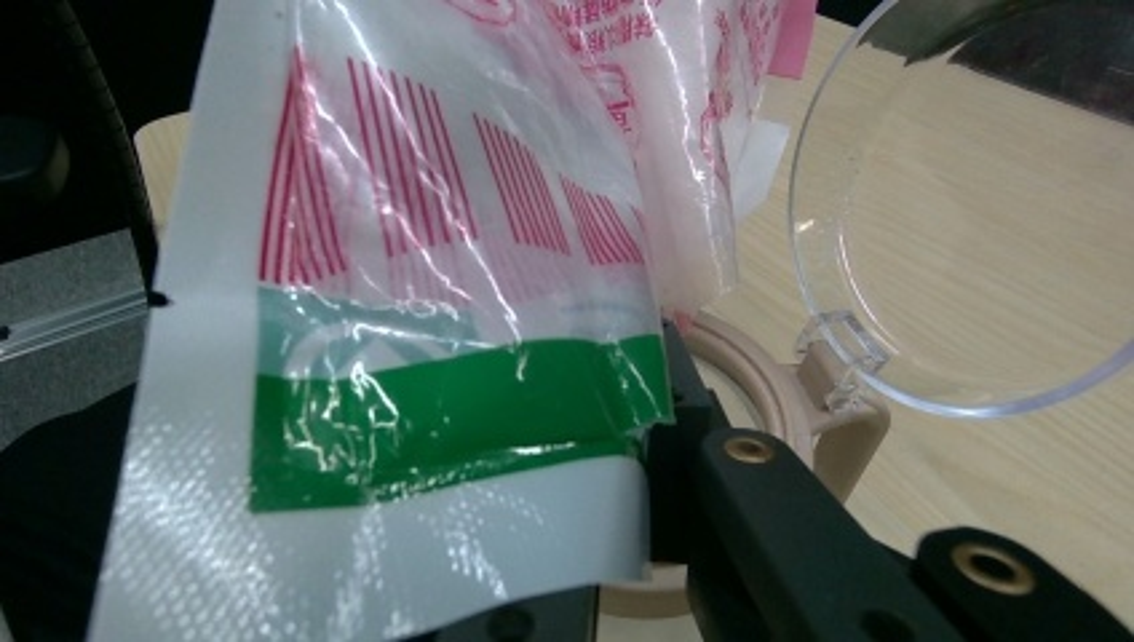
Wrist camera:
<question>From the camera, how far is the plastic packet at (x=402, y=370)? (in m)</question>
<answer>0.069</answer>
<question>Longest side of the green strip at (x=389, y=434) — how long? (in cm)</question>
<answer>5.2</answer>
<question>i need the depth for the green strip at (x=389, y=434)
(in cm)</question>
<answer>6.6</answer>
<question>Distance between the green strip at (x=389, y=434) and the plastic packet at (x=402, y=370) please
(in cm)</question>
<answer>0.8</answer>
